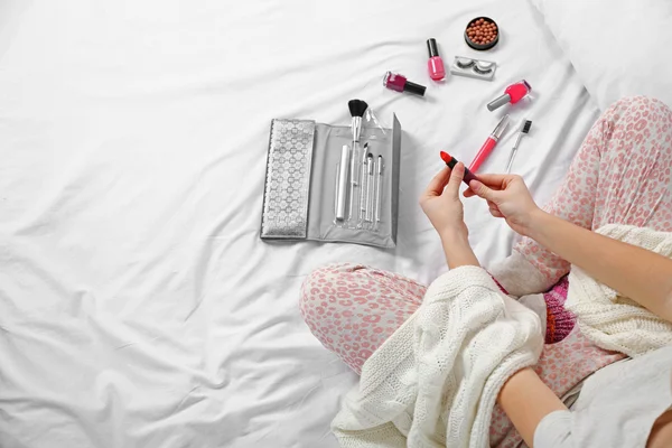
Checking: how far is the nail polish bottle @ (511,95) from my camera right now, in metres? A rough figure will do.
about 1.40 metres

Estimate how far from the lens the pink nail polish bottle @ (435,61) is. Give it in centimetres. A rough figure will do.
about 144 centimetres

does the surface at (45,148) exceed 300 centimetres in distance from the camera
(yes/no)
no

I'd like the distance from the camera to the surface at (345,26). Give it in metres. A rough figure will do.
about 1.49 metres

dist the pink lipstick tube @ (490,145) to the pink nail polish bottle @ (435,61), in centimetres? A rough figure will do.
about 16 centimetres

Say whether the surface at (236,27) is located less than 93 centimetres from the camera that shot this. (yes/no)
no

